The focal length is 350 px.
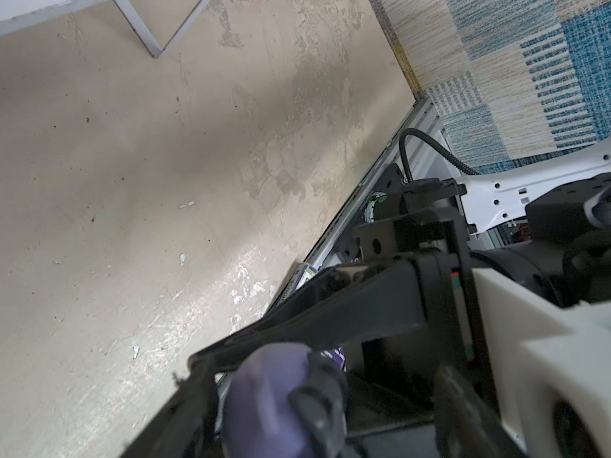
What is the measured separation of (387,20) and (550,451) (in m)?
0.71

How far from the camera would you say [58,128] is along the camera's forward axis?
0.29 m

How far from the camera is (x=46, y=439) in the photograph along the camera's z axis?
28.4 cm

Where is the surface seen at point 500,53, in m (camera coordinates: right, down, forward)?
(0.340, -0.286, 0.553)

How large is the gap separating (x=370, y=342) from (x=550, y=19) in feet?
1.95

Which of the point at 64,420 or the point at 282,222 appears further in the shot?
the point at 282,222

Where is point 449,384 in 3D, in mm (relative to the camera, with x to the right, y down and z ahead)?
(36, 35, 88)

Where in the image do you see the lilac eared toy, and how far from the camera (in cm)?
(265, 419), 8.7 cm

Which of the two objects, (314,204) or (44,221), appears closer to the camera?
(44,221)

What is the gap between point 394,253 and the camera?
0.450 ft

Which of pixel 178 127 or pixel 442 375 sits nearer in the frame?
pixel 442 375

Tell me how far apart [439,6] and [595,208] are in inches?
20.44

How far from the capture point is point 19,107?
0.902ft

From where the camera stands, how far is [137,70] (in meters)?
0.33

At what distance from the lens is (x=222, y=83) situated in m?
0.38

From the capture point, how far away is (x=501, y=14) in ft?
1.69

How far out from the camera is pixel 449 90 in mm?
649

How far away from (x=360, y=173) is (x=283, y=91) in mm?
166
